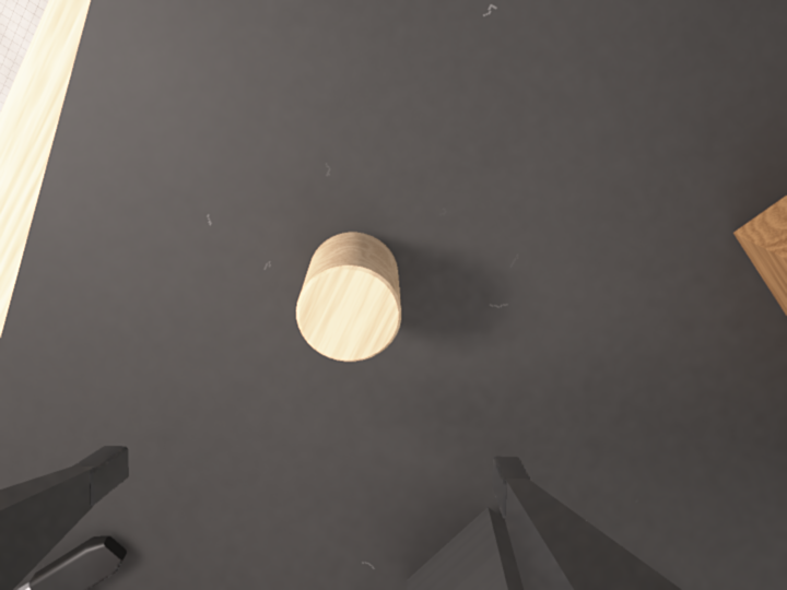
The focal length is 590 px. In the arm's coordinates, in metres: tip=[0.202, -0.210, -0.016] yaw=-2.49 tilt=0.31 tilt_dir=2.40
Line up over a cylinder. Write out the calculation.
Cylinder: pixel (350, 298)
Spot straight below the gripper: (332, 333)
Gap right in the picture ≈ 0.008 m
Gap up in the picture ≈ 0.027 m
Picture right, in the arm's axes = (cos(yaw), sin(yaw)) = (cos(-2.49), sin(-2.49)) = (-0.795, -0.606)
Picture up, in the arm's axes = (-sin(yaw), cos(yaw)) = (0.606, -0.795)
Move = gap right * picture right + gap up * picture up = 0.008 * (-0.795, -0.606) + 0.027 * (0.606, -0.795) = (0.010, -0.026) m
New position = tip + move = (0.202, -0.210) + (0.010, -0.026) = (0.212, -0.236) m
Distance to move = sqrt(0.010^2 + (-0.026)^2) = 0.028 m
Already lined up (within 0.02 m)? 0.028 >= 0.02, so no
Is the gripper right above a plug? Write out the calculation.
Plug: pixel (80, 566)
Spot straight below the gripper: (332, 333)
Gap right in the picture ≈ -0.097 m
Gap up in the picture ≈ -0.094 m
Picture right, in the arm's axes = (cos(yaw), sin(yaw)) = (cos(-2.49), sin(-2.49)) = (-0.795, -0.606)
Picture up, in the arm's axes = (-sin(yaw), cos(yaw)) = (0.606, -0.795)
Move = gap right * picture right + gap up * picture up = -0.097 * (-0.795, -0.606) + (-0.094) * (0.606, -0.795) = (0.020, 0.134) m
New position = tip + move = (0.202, -0.210) + (0.020, 0.134) = (0.222, -0.076) m
Distance to move = sqrt(0.020^2 + 0.134^2) = 0.135 m
Lined up (within 0.02 m)? 0.135 >= 0.02, so no
